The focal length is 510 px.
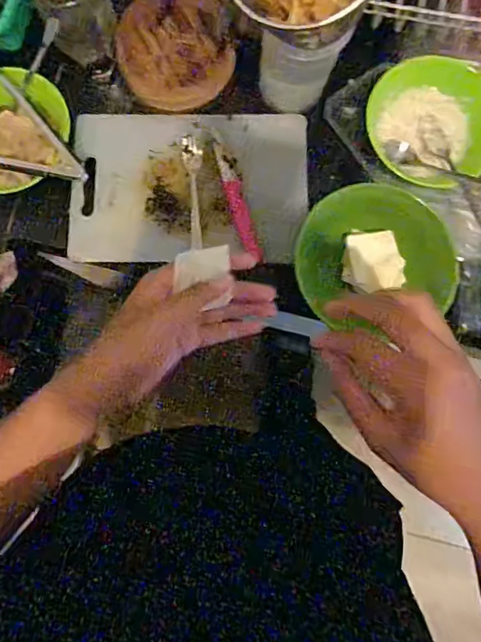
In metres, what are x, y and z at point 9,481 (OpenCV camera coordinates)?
(-0.164, 0.111, 0.374)

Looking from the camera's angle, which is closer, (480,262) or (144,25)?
(144,25)

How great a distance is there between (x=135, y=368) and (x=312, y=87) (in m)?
0.409

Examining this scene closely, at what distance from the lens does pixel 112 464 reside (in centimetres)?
41.4

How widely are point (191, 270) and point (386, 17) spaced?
0.432 meters

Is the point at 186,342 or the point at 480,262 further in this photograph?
the point at 480,262

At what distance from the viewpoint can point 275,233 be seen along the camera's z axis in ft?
2.041

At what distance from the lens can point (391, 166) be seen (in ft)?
1.915

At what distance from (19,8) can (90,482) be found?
1.760 ft

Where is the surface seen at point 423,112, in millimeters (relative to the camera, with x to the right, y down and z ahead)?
(217, -249, 595)

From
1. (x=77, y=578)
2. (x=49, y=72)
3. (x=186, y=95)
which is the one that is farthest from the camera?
(x=186, y=95)

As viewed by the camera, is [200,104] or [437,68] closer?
[437,68]

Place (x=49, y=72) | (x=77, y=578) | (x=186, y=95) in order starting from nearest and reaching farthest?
(x=77, y=578)
(x=49, y=72)
(x=186, y=95)

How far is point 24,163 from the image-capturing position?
58.9cm

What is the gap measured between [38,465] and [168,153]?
0.394m

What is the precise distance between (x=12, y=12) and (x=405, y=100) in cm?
47.8

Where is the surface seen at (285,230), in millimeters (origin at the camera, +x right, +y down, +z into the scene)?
(55, -112, 622)

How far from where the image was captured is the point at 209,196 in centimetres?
61.6

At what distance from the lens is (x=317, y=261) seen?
621mm

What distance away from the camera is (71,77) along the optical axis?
57.3 cm

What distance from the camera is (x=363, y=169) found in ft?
2.023

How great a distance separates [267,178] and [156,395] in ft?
1.048

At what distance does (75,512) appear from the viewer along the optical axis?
39.8cm
